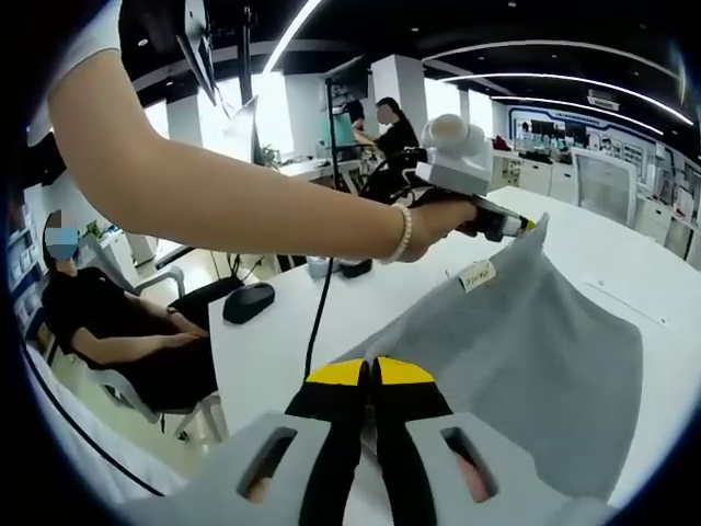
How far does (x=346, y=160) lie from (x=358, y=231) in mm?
2071

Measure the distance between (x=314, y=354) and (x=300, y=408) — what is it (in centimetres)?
21.4

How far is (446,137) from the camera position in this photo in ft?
0.579

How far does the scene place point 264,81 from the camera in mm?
3308

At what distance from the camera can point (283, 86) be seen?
3.546 metres

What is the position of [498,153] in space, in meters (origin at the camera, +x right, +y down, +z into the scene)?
(1.830, -1.379, 2.508)

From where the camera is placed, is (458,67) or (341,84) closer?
(341,84)

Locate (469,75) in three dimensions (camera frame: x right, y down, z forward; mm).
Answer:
(2529, -4302, 3797)

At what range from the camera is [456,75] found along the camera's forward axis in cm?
397.9

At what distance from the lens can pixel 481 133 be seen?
17.3 cm

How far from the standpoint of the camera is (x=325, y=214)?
0.158 m

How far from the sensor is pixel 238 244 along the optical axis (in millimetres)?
145

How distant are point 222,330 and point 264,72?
499.5 cm

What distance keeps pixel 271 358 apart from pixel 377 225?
0.713ft

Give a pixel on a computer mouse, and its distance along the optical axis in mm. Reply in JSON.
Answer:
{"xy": [249, 301], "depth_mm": 329}

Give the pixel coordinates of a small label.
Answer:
(478, 276)

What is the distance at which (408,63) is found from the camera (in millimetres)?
3190

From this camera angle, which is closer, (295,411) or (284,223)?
(295,411)

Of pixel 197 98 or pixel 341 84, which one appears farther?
pixel 197 98
